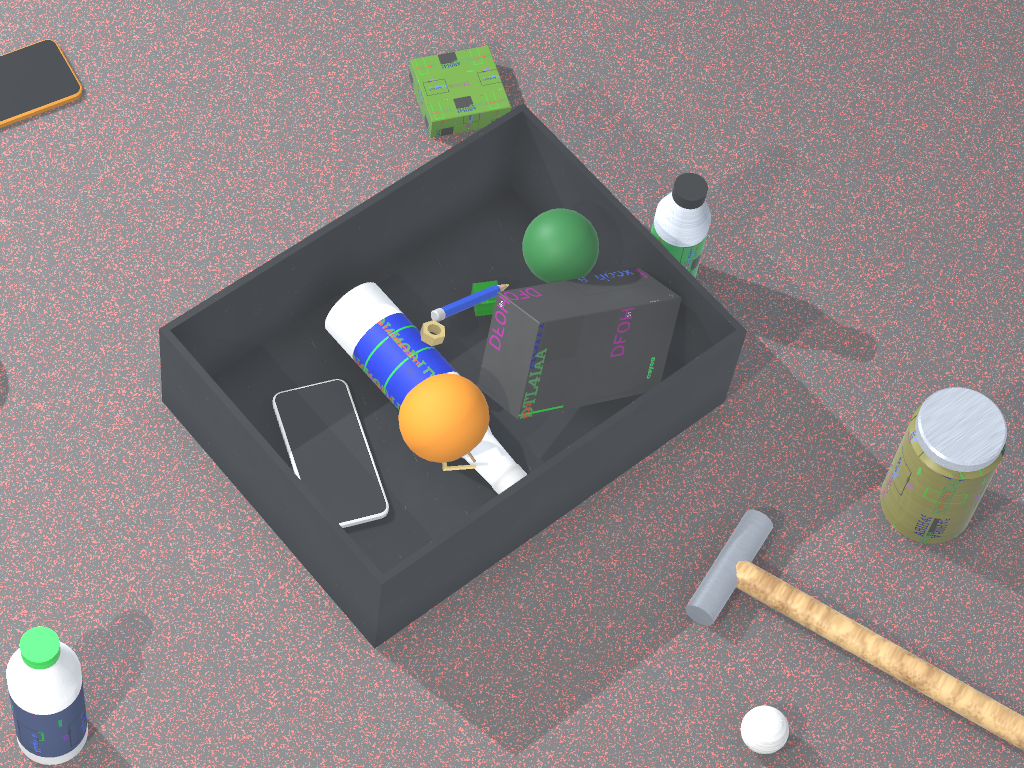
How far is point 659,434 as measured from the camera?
7.547ft

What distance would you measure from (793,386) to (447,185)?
0.360 metres

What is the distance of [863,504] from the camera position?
7.603 ft

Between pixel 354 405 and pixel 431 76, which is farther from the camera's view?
pixel 431 76

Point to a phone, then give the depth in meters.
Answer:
(331,451), 2.283 meters

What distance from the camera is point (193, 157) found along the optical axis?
2442mm

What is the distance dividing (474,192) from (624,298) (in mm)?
223

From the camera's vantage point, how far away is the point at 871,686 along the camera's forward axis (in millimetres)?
2227

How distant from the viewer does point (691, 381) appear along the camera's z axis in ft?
7.394

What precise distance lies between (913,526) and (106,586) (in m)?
0.693

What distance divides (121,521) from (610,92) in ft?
2.128

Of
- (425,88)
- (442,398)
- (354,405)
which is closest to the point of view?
(442,398)

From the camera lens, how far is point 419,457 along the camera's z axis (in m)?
2.297

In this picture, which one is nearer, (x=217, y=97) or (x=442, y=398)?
(x=442, y=398)

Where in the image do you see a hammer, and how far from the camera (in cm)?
(838, 629), 222.5 cm

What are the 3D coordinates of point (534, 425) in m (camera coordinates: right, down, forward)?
(0.020, 0.037, 2.324)

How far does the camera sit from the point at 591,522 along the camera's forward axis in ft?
7.490

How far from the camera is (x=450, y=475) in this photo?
2291mm

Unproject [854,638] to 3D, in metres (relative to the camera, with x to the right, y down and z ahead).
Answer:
(0.289, 0.215, 2.222)
